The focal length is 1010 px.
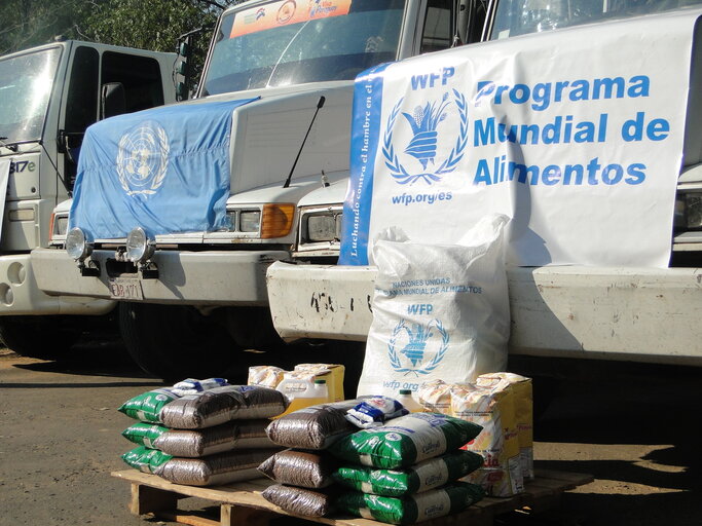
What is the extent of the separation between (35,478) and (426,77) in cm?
256

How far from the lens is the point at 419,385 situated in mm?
4117

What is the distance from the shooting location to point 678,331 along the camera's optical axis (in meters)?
3.63

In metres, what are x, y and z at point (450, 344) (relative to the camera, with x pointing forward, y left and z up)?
(4.07, -0.40, -0.33)

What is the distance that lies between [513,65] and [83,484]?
2.63m

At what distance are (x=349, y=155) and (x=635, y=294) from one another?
210 centimetres

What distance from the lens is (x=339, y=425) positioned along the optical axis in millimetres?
3494

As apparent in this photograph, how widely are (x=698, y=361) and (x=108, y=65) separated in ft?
20.2

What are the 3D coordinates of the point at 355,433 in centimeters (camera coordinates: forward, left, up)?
(348, -1, -58)

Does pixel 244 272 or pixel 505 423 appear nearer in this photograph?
pixel 505 423

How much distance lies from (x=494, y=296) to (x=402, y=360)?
47cm

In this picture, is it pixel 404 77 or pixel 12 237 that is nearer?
pixel 404 77

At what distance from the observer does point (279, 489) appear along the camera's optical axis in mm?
3527

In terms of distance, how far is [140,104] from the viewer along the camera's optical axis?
9039 millimetres

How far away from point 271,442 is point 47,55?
529 centimetres

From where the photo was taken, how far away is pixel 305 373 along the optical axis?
14.0 ft

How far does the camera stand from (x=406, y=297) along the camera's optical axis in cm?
421

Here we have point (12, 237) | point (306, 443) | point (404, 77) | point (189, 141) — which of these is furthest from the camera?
point (12, 237)

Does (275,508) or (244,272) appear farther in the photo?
(244,272)

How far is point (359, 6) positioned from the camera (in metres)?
6.29

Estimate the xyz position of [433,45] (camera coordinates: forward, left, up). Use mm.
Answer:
(6156, -500, 1322)

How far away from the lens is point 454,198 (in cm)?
445

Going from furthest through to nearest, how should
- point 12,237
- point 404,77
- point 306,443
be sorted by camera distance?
point 12,237, point 404,77, point 306,443
